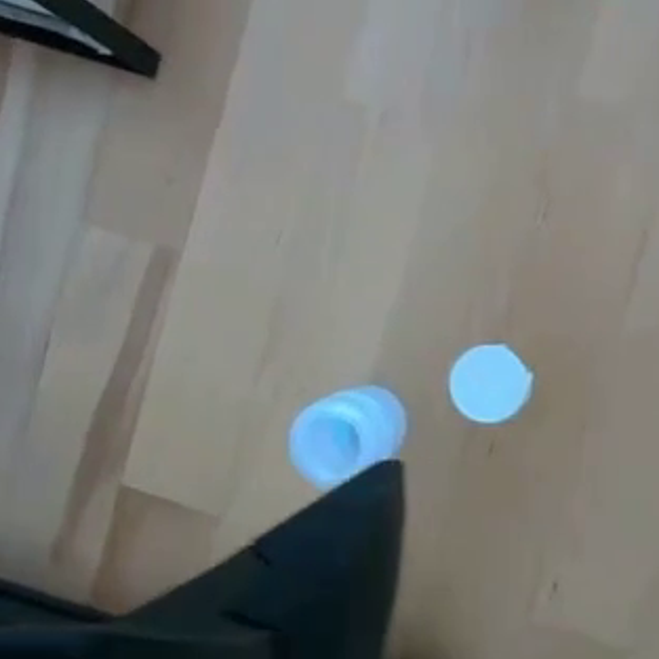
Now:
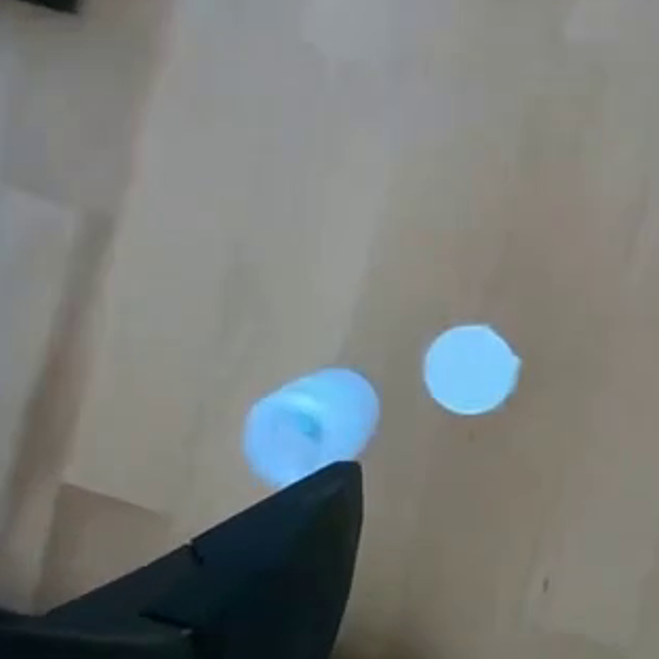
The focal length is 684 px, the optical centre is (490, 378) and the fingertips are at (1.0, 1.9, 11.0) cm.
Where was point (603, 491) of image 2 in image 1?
[608, 500]
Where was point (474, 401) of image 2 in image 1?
[493, 412]
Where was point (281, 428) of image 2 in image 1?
[323, 434]
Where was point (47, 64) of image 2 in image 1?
[129, 121]
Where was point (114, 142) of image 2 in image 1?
[182, 186]
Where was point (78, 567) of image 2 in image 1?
[132, 564]
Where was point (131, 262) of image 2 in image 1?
[191, 289]
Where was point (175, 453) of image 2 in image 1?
[224, 460]
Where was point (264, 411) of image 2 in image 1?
[308, 418]
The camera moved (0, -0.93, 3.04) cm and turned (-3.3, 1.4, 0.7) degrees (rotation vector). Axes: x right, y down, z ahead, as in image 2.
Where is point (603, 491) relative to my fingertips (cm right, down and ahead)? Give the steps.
In image 1: (608, 500)
Lens distortion: small
Corrected for the turn = (608, 500) rotated by (3.3, -1.4, -0.7) degrees = (591, 458)
Parallax in y = 458 − 491 = -33 px
Pixels from centre = 458 − 378 = 80 px
Depth = (focal length × move down − pixels from centre × move ahead) ÷ parallax = (684 × (-0.93) − 80 × 3.04) ÷ (-33) = (-636.12 − 243.2) ÷ (-33) = -879.32 ÷ (-33) = 26.6 cm
Right of the camera = (x − centre x) × depth ÷ focal length = (603 − 490) × 26.6 ÷ 684 = 4.4 cm
Down from the camera = (y − centre y) × depth ÷ focal length = (491 − 378) × 26.6 ÷ 684 = 4.4 cm
Offset = (right, down, depth) − fingertips = (4.4, 4.4, 26.6) − (1.0, 1.9, 11.0) = (3.4, 2.5, 15.6) cm
Between the fingers? no
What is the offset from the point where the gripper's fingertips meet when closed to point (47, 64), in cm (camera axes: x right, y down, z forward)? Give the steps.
In image 1: (129, 121)
Lens distortion: small
Corrected for the turn = (129, 121) rotated by (3.3, -1.4, -0.7) degrees = (95, 76)
Parallax in x = 95 − 47 = 48 px
Pixels from centre = 95 − 490 = -395 px
Depth = (focal length × move right − pixels from centre × move ahead) ÷ parallax = (684 × 0 − (-395) × 3.04) ÷ 48 = (0 − (-1200.8)) ÷ 48 = 1200.8 ÷ 48 = 25.0 cm
Right of the camera ≈ -16.4 cm
Down from the camera ≈ -11.7 cm
Offset = (right, down, depth) − fingertips = (-16.4, -11.7, 25.0) − (1.0, 1.9, 11.0) = (-17.4, -13.6, 14.0) cm
Between the fingers? no
